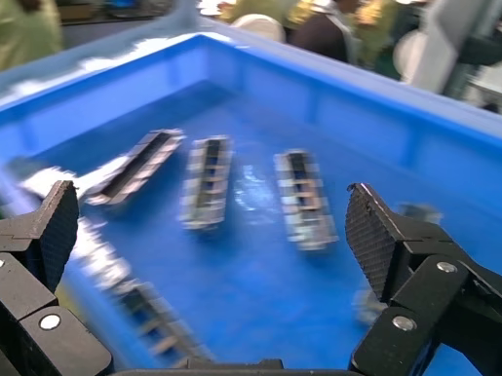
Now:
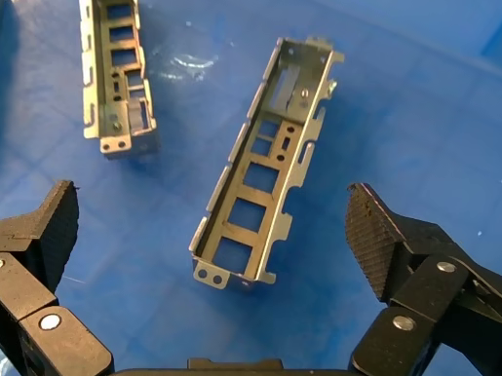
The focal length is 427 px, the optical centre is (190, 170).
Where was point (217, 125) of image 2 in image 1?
hidden
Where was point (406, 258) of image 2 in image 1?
on the gripper
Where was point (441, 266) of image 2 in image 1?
on the gripper
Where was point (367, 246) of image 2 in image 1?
on the gripper
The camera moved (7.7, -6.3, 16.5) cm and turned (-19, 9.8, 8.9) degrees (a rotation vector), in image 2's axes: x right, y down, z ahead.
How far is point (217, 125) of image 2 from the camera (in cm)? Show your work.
In image 1: hidden, so can't triangulate
Estimated depth ≈ 25.7 cm
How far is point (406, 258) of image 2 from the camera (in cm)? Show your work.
In image 1: it moves with the camera, so can't triangulate
Estimated depth ≈ 11.2 cm
